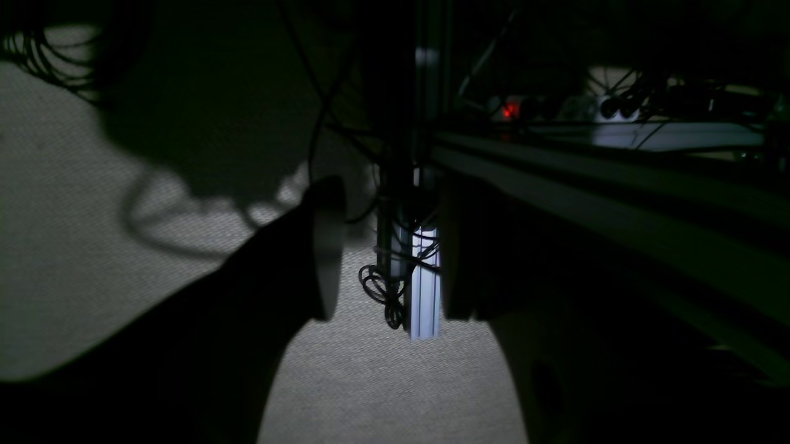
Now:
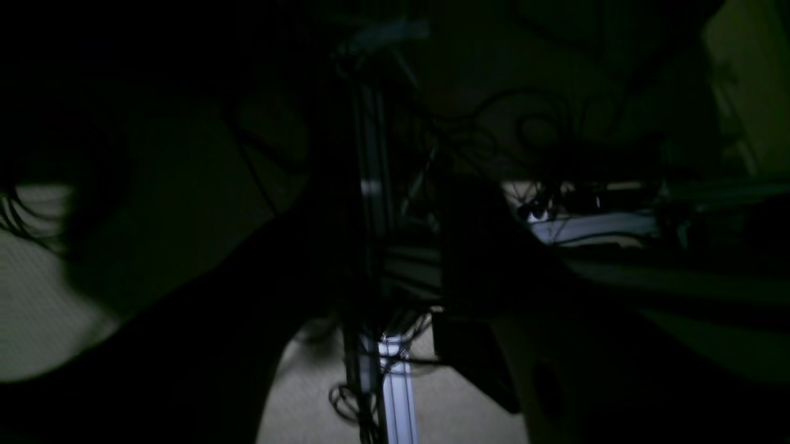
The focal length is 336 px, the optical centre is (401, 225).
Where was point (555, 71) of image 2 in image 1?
out of view
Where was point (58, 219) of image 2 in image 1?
[87, 65]
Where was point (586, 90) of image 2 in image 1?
out of view
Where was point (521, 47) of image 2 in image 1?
out of view
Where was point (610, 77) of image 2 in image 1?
out of view
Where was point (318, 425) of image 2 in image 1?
[347, 298]
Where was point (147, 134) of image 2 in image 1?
out of view
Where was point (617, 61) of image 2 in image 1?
out of view
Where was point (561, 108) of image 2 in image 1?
out of view
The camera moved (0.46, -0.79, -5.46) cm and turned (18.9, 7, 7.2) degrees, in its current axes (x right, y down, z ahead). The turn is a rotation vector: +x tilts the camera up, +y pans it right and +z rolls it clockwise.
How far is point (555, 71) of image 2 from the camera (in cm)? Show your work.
Match in image 1: out of view, so can't triangulate
Estimated depth ~ 73.6 cm
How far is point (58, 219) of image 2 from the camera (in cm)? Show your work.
Match in image 1: (87, 65)
Lens distortion: too large to triangulate
Estimated depth ~ 46.9 cm
